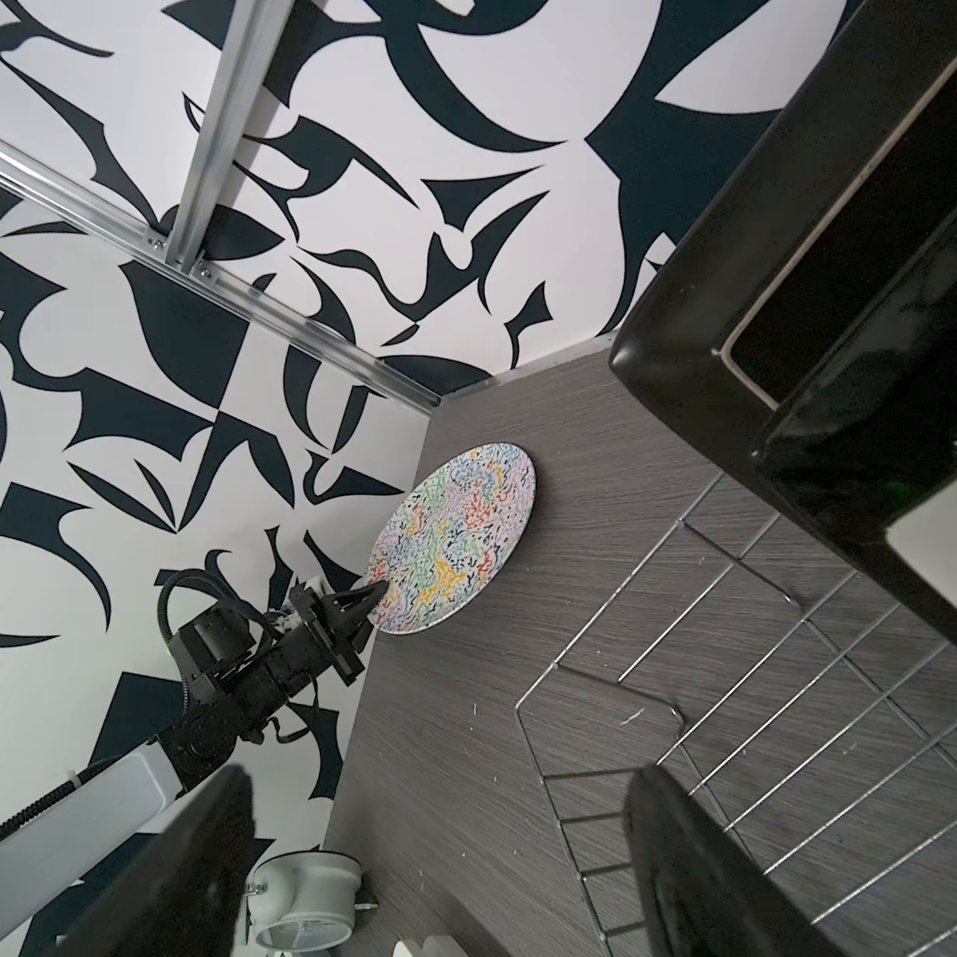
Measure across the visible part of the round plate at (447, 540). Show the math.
Real span: about 25.6 cm
Opposite edges: (371, 615), (528, 458)
Span in pixels = sqrt((528 - 371)^2 + (615 - 458)^2) = 222 px
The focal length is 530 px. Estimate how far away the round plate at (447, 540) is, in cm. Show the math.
Depth = focal length * real span / span in pixels = 530 * 25.6 / 222 = 61.1 cm
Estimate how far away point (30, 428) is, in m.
0.61
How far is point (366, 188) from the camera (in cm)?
51.9
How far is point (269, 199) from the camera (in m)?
0.56
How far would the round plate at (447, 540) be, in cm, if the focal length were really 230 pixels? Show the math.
Depth = focal length * real span / span in pixels = 230 * 25.6 / 222 = 26.5 cm
